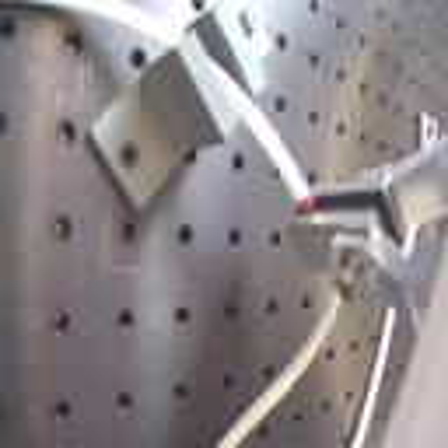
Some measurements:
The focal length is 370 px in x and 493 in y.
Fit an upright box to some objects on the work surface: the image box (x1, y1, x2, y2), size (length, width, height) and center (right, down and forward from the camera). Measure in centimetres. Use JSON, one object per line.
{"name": "gray metal bracket", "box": [91, 32, 238, 210], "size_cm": [3.6, 2.9, 2.9], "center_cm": [-2.2, -2.5, 12.4]}

